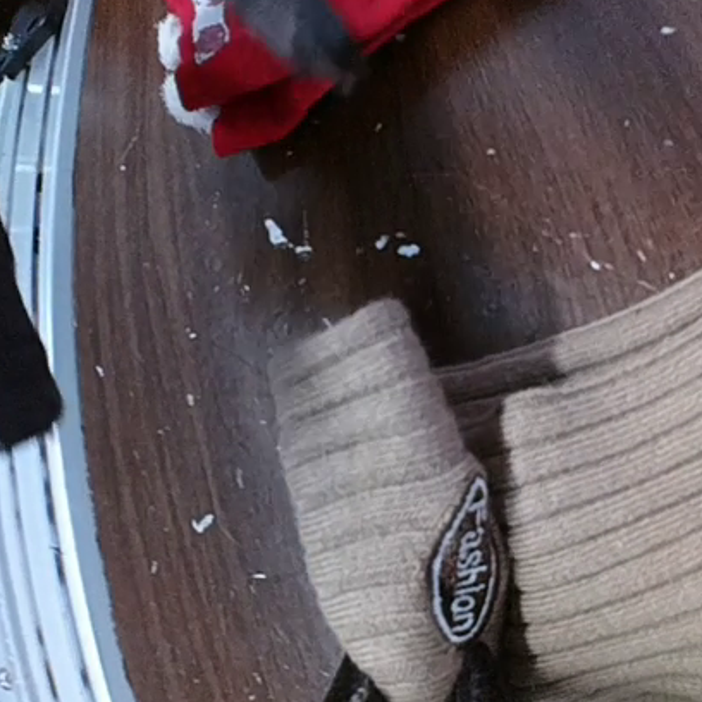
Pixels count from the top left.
<question>If the photo were rotated 180 degrees, which side of the tan sock at x=680, y=515 would the red sock at x=267, y=85 be on, left or right?
Options: right | left</question>
<answer>right</answer>
<question>If the tan sock at x=680, y=515 is going to bump into the red sock at x=267, y=85 by moving sideways, it has to move which way in the picture, right or left?
Options: left | right</question>
<answer>left</answer>
<question>Of the red sock at x=267, y=85 and the tan sock at x=680, y=515, is the tan sock at x=680, y=515 the one that isn't nearer the camera?
Options: no | yes</question>
<answer>no</answer>
